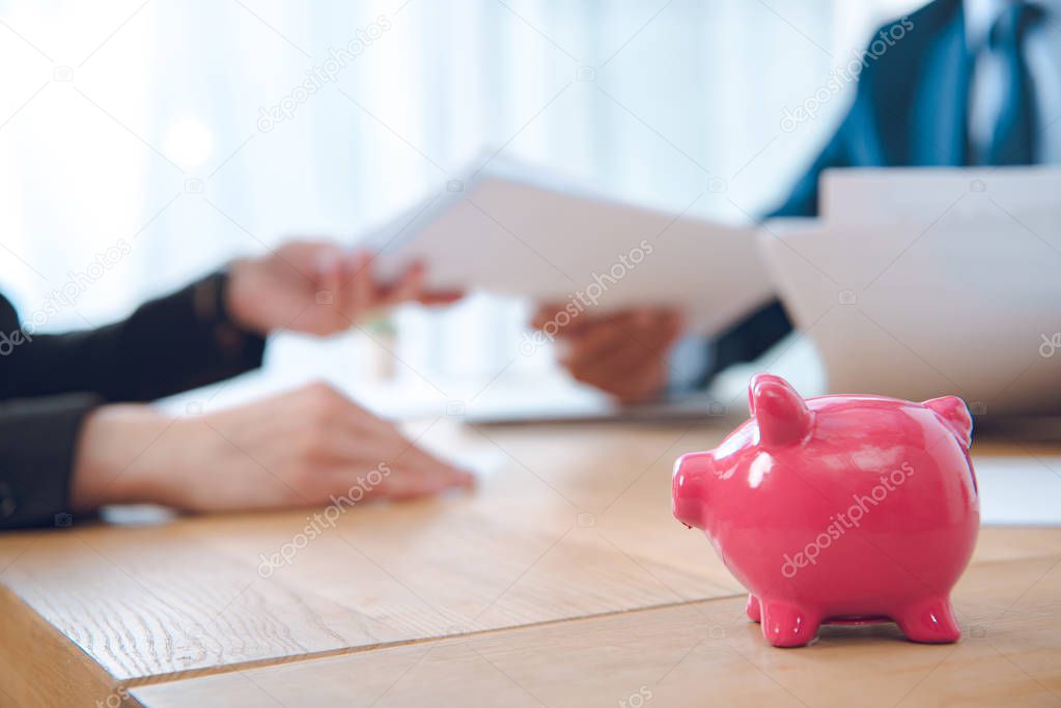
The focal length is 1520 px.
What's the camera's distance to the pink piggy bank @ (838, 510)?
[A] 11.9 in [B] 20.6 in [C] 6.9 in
B
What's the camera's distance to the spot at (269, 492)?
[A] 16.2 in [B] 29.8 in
B
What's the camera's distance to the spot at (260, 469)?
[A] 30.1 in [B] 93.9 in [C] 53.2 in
A
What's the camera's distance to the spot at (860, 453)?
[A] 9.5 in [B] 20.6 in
B
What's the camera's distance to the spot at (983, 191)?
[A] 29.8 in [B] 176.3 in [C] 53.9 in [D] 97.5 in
A
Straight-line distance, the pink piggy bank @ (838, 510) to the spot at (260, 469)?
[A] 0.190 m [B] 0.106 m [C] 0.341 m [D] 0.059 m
C
